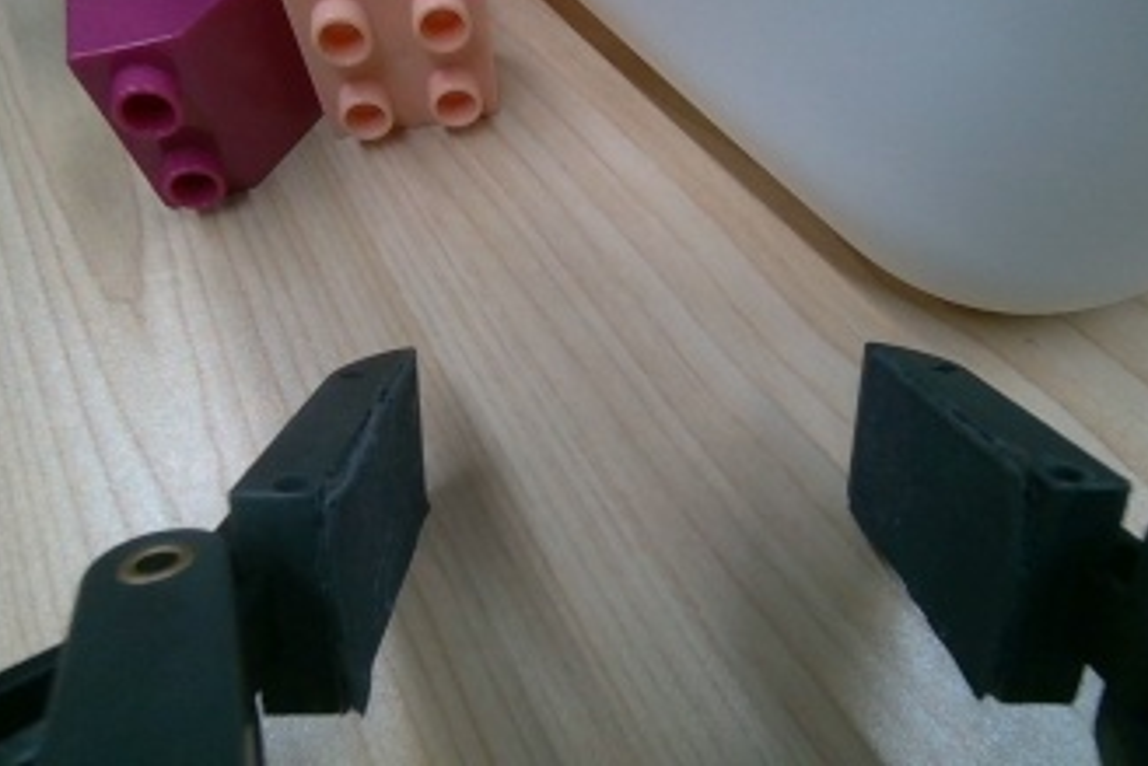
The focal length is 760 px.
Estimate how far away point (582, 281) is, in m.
0.127
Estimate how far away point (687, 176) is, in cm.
13.8
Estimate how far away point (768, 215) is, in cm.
13.4
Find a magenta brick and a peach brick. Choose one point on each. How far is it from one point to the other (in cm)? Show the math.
Magenta brick: pixel (176, 75), depth ≈ 11.4 cm
Peach brick: pixel (386, 22), depth ≈ 12.4 cm
Offset in the image plane ≈ 3.2 cm
Depth offset = 12.4 - 11.4 = 1.0 cm
Straight-line distance = √(offset in the image plane² + depth offset²) = √(3.2² + 1.0²) = 3.4 cm
